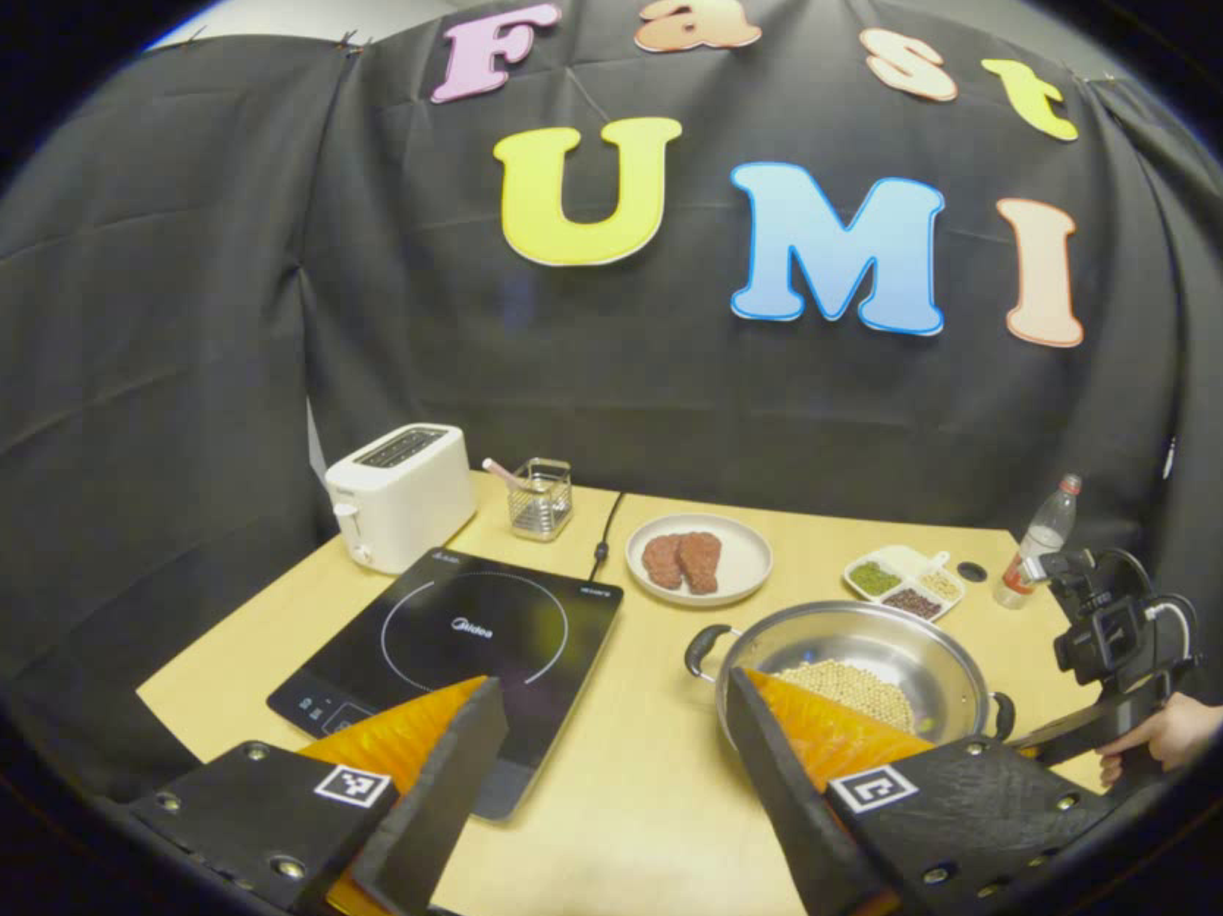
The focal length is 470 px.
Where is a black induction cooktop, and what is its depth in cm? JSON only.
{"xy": [468, 619], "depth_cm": 49.6}
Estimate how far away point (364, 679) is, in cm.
38.4
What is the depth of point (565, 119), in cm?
64.5
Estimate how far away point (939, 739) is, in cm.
29.7
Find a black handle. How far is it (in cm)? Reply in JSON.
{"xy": [697, 648], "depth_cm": 42.6}
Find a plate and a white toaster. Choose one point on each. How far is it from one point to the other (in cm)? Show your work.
Plate: pixel (742, 545), depth ≈ 70.5 cm
White toaster: pixel (404, 499), depth ≈ 60.7 cm
Difference across the image ≈ 50.3 cm
Depth difference = 70.5 - 60.7 = 9.8 cm
Total distance = √(difference across the image² + depth difference²) = √(50.3² + 9.8²) = 51.2 cm
